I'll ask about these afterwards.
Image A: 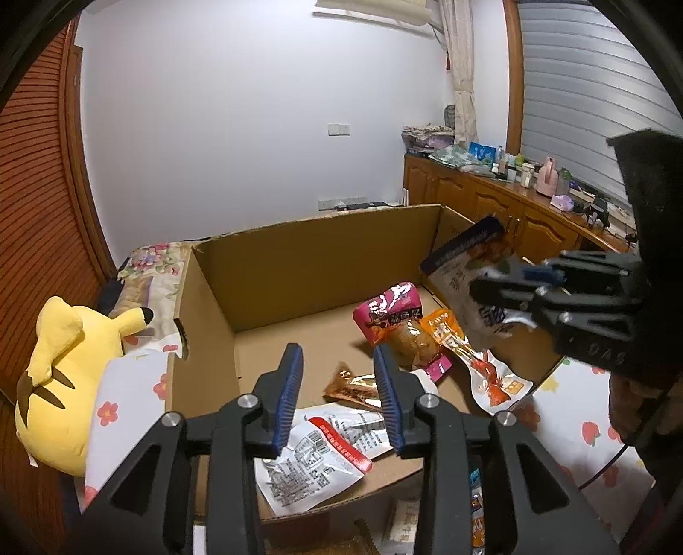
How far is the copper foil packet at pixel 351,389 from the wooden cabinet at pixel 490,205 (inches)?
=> ~59 in
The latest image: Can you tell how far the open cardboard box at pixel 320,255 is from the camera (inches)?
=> ~11 in
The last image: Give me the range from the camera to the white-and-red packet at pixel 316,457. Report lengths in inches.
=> ~6 in
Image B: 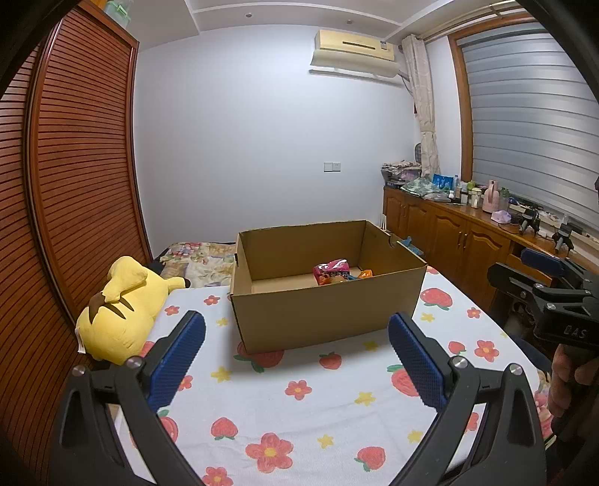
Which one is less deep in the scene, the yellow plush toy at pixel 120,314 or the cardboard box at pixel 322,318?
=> The cardboard box
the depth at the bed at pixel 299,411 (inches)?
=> ~9 in
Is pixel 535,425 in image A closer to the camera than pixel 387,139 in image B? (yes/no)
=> Yes
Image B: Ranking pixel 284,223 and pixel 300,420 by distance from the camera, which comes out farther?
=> Pixel 284,223
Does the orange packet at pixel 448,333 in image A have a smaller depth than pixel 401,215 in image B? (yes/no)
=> Yes
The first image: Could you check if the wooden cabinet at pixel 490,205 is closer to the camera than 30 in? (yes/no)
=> No
